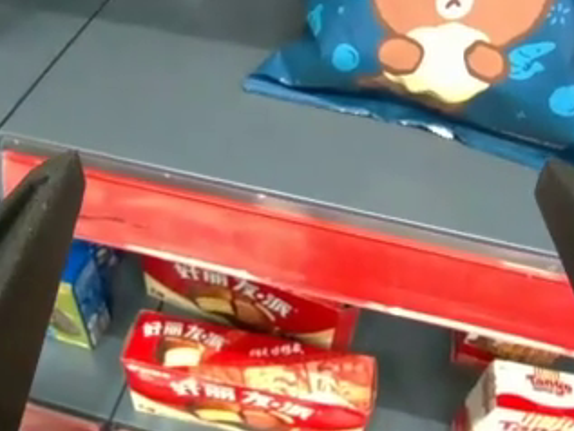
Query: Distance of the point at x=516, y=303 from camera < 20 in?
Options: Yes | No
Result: Yes
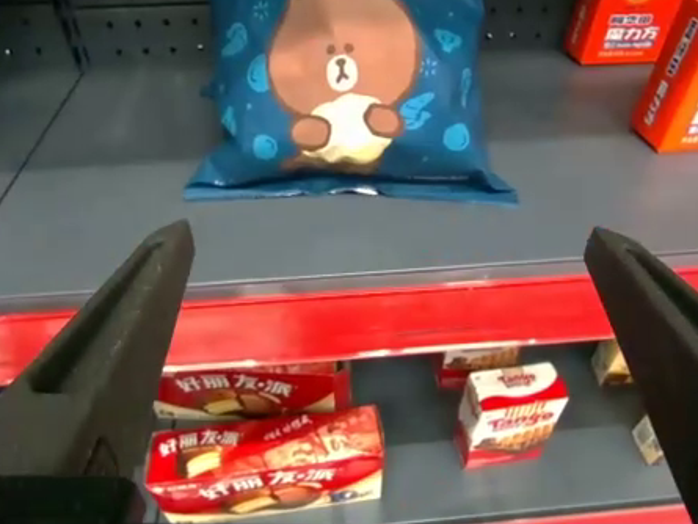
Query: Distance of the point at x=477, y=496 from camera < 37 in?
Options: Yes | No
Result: Yes
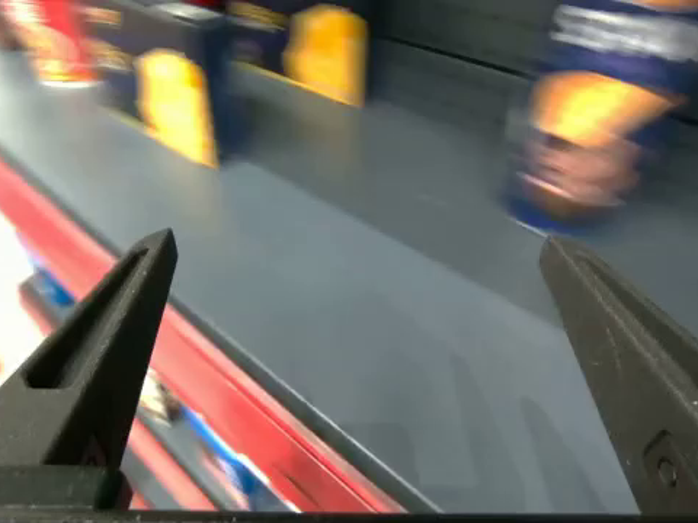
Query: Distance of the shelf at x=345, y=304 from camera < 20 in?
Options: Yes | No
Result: Yes
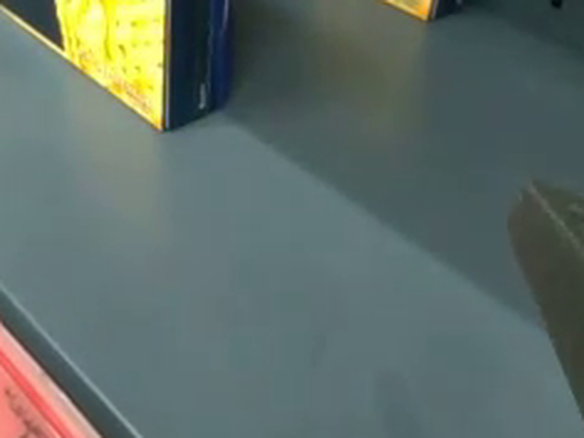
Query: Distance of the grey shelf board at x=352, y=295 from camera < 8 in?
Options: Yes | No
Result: No
